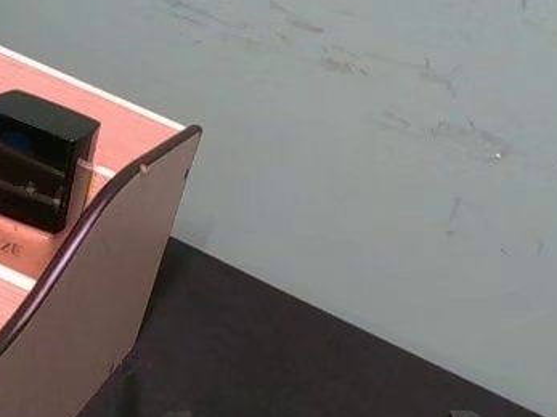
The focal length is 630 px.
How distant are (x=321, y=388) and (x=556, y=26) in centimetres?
25.9

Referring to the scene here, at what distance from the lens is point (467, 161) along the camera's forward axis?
417mm

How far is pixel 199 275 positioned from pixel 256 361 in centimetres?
8.9

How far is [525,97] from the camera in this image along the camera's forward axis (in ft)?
1.291

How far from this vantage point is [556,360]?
0.443m

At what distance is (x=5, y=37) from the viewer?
1.607 ft

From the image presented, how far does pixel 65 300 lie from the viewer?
0.732 feet

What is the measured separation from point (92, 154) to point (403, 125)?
237 mm

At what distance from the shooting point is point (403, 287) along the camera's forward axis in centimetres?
46.0

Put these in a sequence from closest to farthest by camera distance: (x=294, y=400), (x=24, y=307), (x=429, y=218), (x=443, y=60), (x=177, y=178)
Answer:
(x=24, y=307), (x=177, y=178), (x=294, y=400), (x=443, y=60), (x=429, y=218)

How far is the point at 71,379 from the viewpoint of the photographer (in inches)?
10.64

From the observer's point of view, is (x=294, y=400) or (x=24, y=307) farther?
(x=294, y=400)

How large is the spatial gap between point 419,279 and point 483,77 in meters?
0.148

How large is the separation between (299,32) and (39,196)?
241 mm

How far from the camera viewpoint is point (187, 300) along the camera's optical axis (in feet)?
1.353

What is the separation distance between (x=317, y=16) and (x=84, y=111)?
17.8 cm

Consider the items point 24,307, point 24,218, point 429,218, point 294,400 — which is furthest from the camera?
point 429,218

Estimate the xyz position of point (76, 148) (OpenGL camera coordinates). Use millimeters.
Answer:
(-73, 22, -229)

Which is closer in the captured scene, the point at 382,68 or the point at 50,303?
the point at 50,303

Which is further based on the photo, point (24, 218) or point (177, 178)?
point (177, 178)

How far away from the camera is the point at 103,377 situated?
0.321 metres

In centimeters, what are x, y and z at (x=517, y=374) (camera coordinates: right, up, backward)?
(17.6, -12.2, -45.6)

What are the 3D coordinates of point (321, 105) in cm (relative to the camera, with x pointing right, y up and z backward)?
(3.0, 7.0, -43.4)
